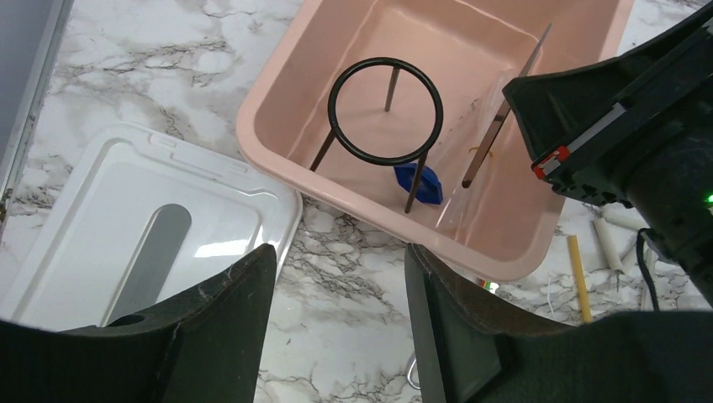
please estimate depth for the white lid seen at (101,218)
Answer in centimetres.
33.0 centimetres or so.
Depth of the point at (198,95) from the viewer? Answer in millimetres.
The camera is 377 millimetres from the point at (198,95).
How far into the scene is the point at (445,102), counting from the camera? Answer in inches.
It's roughly 15.6 inches from the lens.
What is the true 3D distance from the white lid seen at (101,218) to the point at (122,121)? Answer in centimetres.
The distance is about 10.3 centimetres.
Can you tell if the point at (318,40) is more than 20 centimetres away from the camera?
Yes.
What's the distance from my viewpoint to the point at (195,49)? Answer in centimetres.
38.6 centimetres, roughly.
